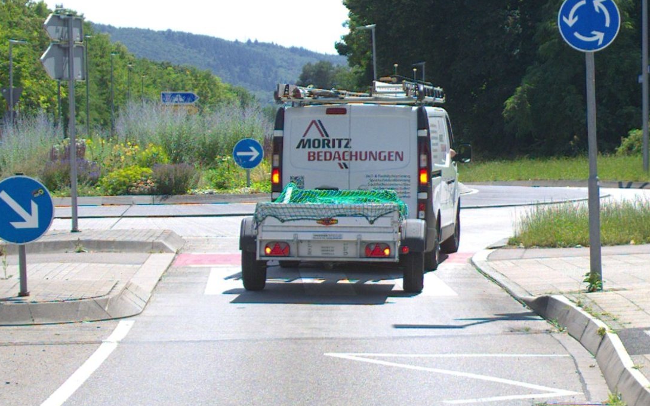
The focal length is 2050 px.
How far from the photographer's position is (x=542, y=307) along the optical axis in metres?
19.0

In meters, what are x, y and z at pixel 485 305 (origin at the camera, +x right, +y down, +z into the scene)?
(1.52, 0.97, 19.36)

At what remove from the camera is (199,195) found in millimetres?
38312

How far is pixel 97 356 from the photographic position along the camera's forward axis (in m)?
15.0

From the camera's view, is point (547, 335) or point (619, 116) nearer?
point (547, 335)

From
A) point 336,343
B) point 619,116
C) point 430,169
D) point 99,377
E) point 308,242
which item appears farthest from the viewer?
point 619,116

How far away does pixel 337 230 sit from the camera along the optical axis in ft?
63.0

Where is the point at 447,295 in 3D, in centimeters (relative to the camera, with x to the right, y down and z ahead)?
(121, 92, 2031)

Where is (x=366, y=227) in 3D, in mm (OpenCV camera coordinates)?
(393, 229, 19439)

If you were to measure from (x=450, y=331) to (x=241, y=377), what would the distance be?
361 cm

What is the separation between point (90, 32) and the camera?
28.5 meters

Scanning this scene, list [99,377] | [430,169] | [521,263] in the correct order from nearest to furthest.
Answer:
1. [99,377]
2. [430,169]
3. [521,263]

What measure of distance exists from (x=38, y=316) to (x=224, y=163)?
2580cm

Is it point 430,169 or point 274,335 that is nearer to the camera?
point 274,335

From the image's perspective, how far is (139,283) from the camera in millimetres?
21345

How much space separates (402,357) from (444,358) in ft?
1.00

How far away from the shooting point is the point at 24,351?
15.3 m

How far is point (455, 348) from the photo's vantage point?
1582cm

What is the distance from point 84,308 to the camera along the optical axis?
17.5m

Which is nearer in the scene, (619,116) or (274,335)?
(274,335)

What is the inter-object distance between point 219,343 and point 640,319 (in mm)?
3280

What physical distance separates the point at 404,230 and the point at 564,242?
327 inches

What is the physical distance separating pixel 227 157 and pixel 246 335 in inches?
1049
